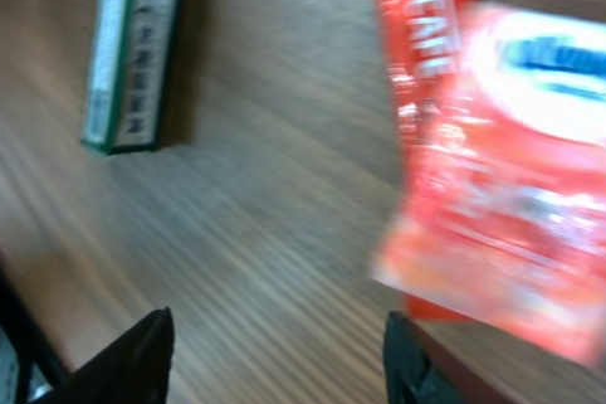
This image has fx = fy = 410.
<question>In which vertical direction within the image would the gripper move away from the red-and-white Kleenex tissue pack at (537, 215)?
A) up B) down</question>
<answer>B</answer>
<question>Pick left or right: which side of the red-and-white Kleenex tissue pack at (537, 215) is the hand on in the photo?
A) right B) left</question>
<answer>B</answer>
